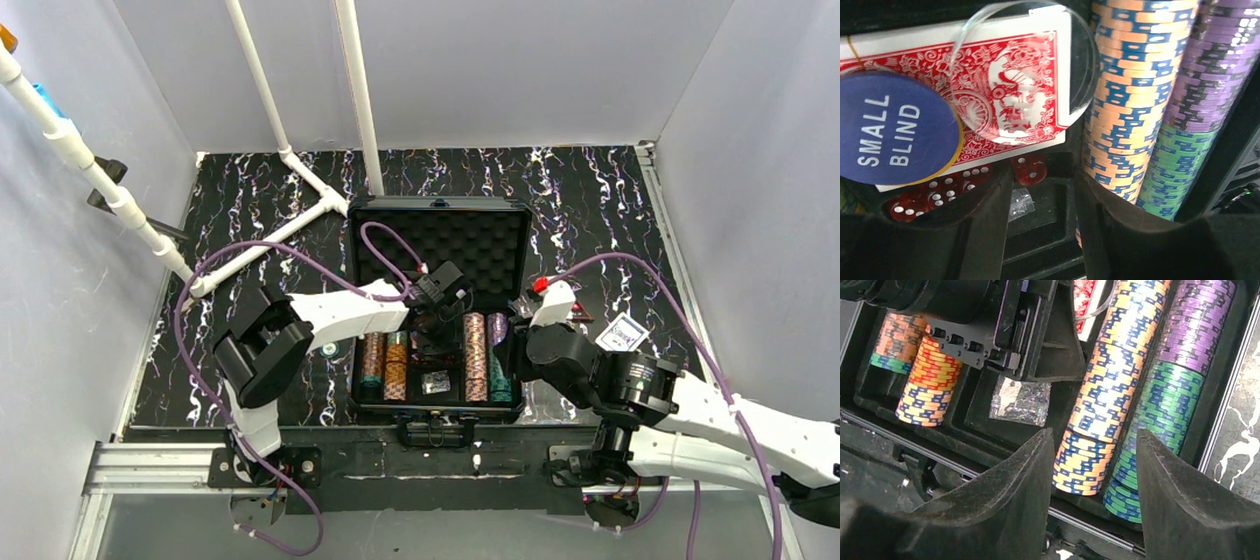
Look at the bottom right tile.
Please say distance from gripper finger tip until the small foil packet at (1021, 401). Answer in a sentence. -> It's 18.5 cm.
